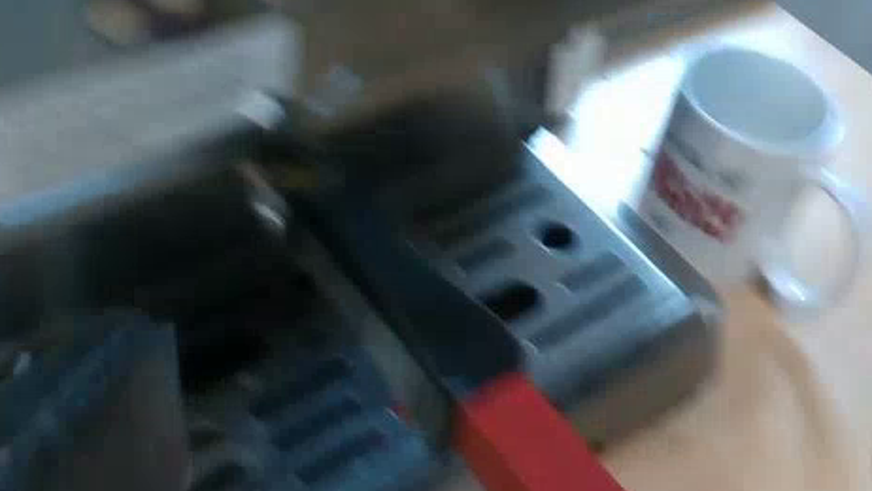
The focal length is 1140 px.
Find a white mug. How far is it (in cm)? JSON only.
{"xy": [742, 142], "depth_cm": 52.4}
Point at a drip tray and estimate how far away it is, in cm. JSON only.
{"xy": [310, 467], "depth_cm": 39.7}
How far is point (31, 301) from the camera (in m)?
0.400
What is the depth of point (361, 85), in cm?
26.7
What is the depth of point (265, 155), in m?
0.299
